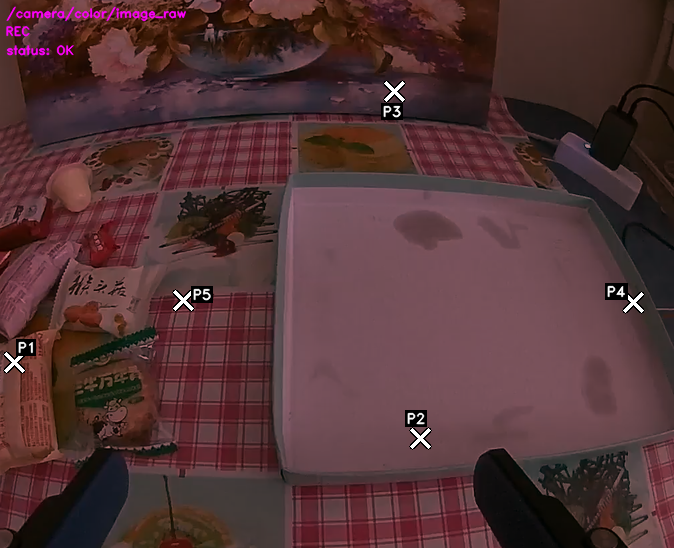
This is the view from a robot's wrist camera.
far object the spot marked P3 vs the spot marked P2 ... spot marked P3
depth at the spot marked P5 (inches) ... 10.9
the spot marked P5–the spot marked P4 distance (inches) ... 14.5
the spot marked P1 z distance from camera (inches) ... 7.9
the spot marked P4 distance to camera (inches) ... 11.4
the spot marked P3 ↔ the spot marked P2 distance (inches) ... 15.3
